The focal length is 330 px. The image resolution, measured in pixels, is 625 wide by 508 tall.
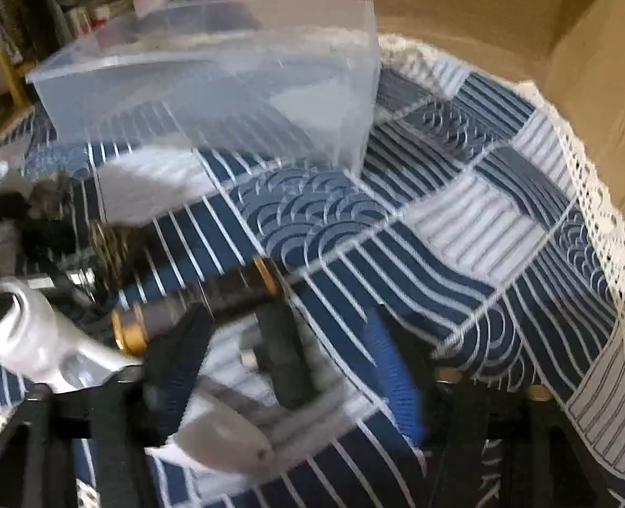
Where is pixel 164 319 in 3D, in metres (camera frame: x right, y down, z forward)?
(-0.061, 0.028, 0.125)

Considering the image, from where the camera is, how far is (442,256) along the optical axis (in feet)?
0.517

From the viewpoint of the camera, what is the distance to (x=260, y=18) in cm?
24.8

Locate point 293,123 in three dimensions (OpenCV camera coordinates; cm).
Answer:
(-1.0, -7.2, 17.0)

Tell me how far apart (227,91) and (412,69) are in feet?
0.688

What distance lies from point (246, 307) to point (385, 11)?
35.1 centimetres

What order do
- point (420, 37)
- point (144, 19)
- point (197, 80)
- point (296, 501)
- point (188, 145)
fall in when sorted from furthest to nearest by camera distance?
point (420, 37) > point (144, 19) > point (188, 145) > point (197, 80) > point (296, 501)

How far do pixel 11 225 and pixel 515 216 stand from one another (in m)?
0.318

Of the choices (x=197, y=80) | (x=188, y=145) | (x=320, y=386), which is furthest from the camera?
(x=188, y=145)

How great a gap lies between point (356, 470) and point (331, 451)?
0.012m

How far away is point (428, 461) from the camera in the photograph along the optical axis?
3.79 inches

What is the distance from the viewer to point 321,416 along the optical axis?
113 millimetres

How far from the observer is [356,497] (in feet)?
0.288

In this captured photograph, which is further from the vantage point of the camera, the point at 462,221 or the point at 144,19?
the point at 144,19

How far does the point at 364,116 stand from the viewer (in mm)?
157

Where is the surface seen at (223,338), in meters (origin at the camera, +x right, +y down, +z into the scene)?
(-0.037, 0.036, 0.131)

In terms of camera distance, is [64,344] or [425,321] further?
[425,321]

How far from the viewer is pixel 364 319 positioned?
0.139 meters

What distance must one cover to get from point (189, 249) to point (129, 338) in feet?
0.182

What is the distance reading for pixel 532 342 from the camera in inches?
4.89

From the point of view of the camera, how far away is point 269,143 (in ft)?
0.611

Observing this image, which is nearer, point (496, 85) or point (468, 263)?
point (468, 263)

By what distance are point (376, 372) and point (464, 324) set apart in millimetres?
45
